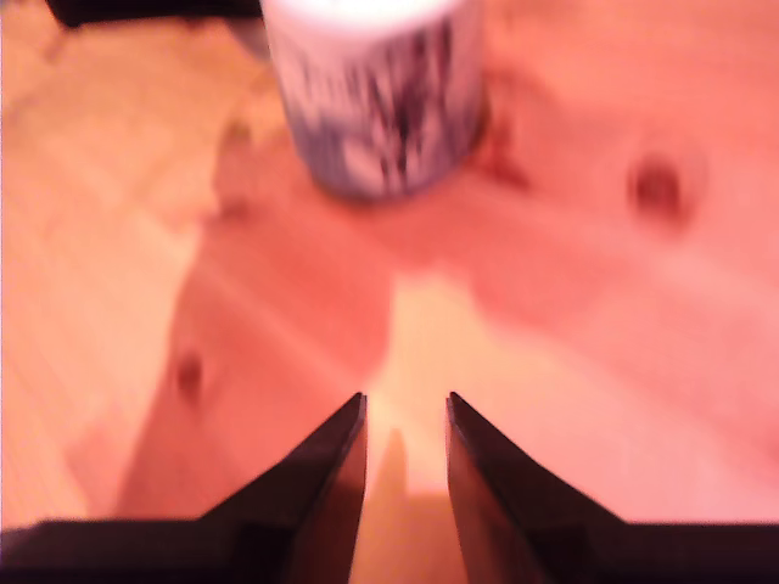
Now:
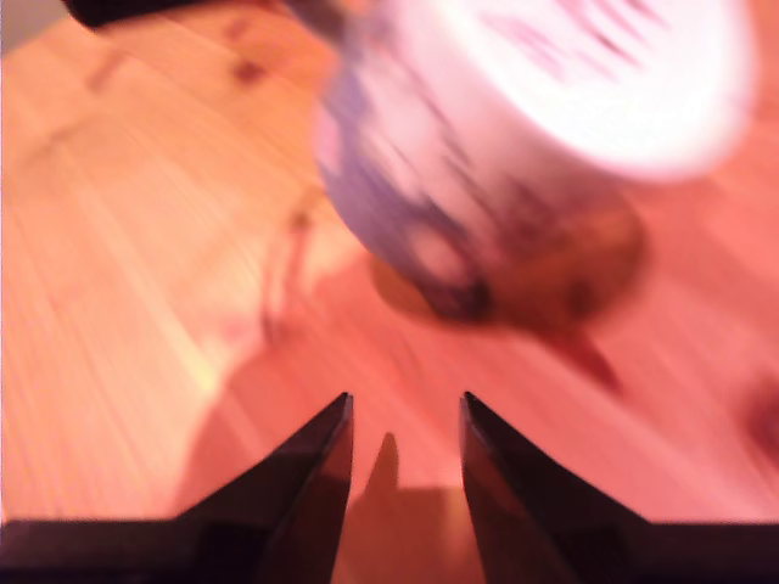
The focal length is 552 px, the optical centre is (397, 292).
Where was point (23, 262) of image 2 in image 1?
[6, 206]
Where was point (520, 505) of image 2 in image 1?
on the gripper
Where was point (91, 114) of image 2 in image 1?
[51, 80]
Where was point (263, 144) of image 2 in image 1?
[214, 73]
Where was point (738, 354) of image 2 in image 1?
[625, 150]
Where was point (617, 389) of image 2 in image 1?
[531, 194]
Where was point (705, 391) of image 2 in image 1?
[600, 180]
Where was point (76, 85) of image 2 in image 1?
[32, 60]
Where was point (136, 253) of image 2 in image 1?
[110, 179]
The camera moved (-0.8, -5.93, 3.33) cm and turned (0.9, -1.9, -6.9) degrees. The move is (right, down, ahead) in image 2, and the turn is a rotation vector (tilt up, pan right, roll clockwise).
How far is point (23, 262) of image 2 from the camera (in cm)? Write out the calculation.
Match in image 1: (6, 206)
Lens distortion: small
With the camera's turn undone = (6, 206) rotated by (-0.9, 1.9, 6.9) degrees = (46, 173)
Disparity in y = 173 - 262 = -89 px
Pixels from centre = 173 - 292 = -119 px
Depth = (focal length * move down - pixels from centre * move ahead) / disparity = (552 * (-5.93) - (-119) * 3.33) / (-89) = (-3273.36 - (-396.27)) / (-89) = -2877.09 / (-89) = 32.3 cm
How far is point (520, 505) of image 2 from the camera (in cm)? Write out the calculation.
Match in image 1: it moves with the camera, so can't triangulate
Depth by eye: about 8.5 cm
